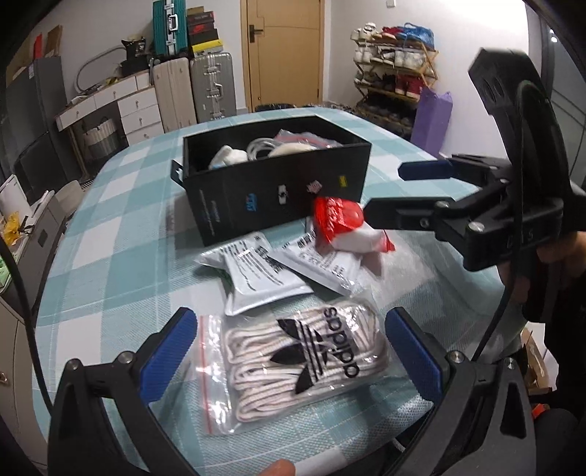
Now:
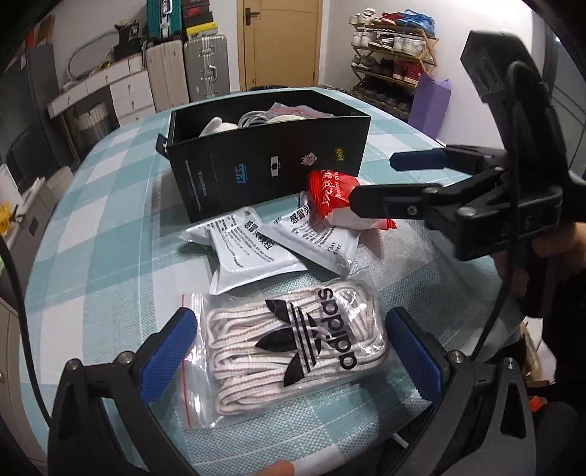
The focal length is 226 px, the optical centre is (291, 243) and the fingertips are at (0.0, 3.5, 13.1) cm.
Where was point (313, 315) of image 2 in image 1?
[320, 331]
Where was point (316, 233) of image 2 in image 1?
[321, 257]
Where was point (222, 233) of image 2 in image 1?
[235, 258]
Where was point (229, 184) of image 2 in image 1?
[240, 211]
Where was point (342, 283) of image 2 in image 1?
[346, 301]
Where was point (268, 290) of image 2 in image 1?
[279, 310]
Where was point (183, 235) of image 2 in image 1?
[198, 258]
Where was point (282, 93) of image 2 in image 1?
[288, 120]
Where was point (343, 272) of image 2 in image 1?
[346, 292]
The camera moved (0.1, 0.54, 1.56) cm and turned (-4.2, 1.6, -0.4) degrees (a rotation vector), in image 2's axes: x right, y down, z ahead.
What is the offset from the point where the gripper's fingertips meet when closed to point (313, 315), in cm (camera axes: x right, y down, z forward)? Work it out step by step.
In image 1: (320, 331)
Lens distortion: small
Without the rotation = (320, 331) rotated by (4.2, -1.6, 0.4) degrees = (312, 312)
Parallax in y = 312 - 315 = -3 px, too small to triangulate
Depth ≈ 10.9 cm
Right of the camera = (x - centre x) · depth / focal length = (313 - 291) · 10.9 / 226 = 1.1 cm
Down from the camera = (y - centre y) · depth / focal length = (315 - 243) · 10.9 / 226 = 3.5 cm
Offset = (right, down, depth) - fingertips = (1.1, 3.5, 10.9) - (0.0, 3.5, 13.1) = (1.1, 0.0, -2.2) cm
Is that point where the fingertips would close? yes
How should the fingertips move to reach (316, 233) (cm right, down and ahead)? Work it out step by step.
In image 1: (321, 257)
Lens distortion: small
Without the rotation = (321, 257) rotated by (4.2, -1.6, 0.4) degrees = (315, 241)
Parallax in y = 241 - 233 = 8 px, too small to triangulate
Depth ≈ 15.9 cm
Right of the camera = (x - centre x) · depth / focal length = (316 - 291) · 15.9 / 226 = 1.8 cm
Down from the camera = (y - centre y) · depth / focal length = (233 - 243) · 15.9 / 226 = -0.7 cm
Offset = (right, down, depth) - fingertips = (1.8, -0.7, 15.9) - (0.0, 3.5, 13.1) = (1.8, -4.2, 2.8) cm
Is that point where the fingertips would close? no
